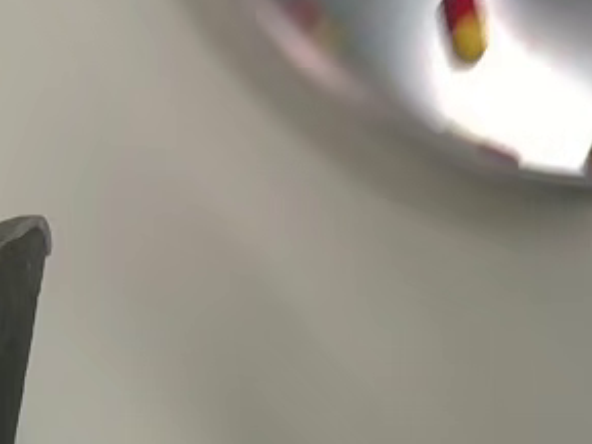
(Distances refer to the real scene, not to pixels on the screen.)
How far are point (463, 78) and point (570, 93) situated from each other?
0.025 m

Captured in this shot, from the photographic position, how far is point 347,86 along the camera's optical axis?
168mm

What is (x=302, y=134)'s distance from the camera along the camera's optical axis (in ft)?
0.613

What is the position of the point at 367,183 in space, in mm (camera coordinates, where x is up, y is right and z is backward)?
(9, 17, -184)

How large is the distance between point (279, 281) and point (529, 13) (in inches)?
3.53

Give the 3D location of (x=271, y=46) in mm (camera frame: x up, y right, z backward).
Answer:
(40, -5, -178)

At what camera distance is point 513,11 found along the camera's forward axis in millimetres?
194

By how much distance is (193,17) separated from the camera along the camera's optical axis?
19.3cm

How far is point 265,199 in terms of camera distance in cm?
18.1

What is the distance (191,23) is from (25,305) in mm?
116

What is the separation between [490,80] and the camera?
7.46 inches

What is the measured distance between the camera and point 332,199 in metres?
0.182

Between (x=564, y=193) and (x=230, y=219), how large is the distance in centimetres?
7.0

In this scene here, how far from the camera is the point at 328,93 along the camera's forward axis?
17.6 centimetres

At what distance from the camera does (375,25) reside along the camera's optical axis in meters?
0.193

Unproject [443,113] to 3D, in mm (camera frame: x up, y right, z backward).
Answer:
(25, 34, -185)

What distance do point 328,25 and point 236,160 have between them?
0.132 feet
